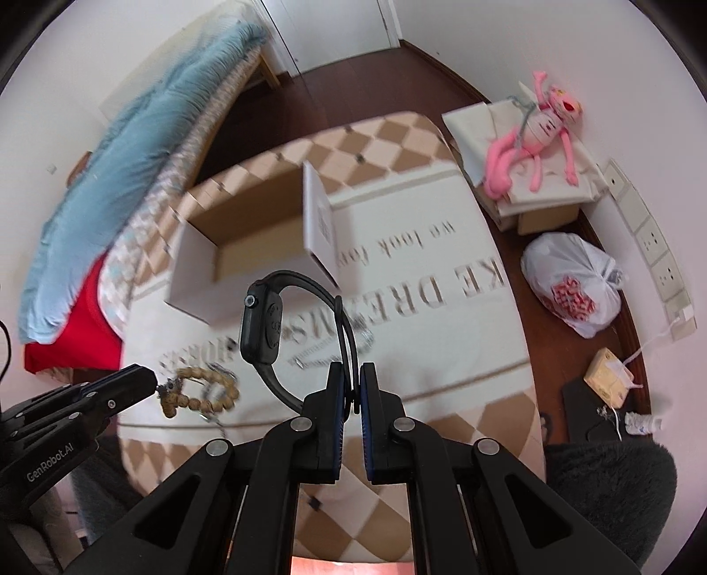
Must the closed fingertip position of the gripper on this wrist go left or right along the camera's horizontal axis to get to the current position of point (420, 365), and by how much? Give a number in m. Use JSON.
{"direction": "right", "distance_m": 0.058}

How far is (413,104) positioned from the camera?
1.07 meters

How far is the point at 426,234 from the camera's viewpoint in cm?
26.7

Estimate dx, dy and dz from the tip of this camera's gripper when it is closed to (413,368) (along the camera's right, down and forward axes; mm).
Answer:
(52, 21, 95)

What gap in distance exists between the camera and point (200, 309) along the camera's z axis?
0.892 feet

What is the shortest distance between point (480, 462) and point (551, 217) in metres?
0.74

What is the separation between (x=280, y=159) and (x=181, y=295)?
268 mm

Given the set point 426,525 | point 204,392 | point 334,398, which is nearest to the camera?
point 426,525

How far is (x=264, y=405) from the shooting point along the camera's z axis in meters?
0.25

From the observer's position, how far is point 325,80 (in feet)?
4.69

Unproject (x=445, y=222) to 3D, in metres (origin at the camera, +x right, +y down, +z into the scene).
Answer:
(0.099, -0.082, 0.266)

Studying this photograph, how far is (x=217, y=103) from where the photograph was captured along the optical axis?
30.84 inches

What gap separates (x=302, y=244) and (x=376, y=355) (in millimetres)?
152

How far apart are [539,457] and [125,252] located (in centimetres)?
74.4

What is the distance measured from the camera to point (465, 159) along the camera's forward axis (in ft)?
2.20

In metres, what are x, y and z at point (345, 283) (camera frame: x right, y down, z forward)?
(-0.006, -0.017, 0.272)

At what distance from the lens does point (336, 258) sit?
0.28 meters

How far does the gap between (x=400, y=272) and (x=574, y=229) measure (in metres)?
0.71

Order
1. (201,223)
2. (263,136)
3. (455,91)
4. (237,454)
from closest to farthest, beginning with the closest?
1. (237,454)
2. (201,223)
3. (455,91)
4. (263,136)

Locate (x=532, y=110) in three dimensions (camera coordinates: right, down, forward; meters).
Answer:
(0.493, -0.517, 0.479)

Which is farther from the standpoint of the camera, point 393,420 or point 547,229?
point 547,229

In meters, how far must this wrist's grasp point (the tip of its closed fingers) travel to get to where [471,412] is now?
0.13

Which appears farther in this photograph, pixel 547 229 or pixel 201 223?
pixel 547 229

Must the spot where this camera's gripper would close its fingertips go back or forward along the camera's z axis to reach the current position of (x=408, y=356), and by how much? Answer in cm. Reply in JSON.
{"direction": "forward", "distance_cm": 10.0}

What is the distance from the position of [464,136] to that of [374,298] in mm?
674

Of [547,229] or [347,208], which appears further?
[547,229]

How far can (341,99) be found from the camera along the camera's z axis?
4.076 ft
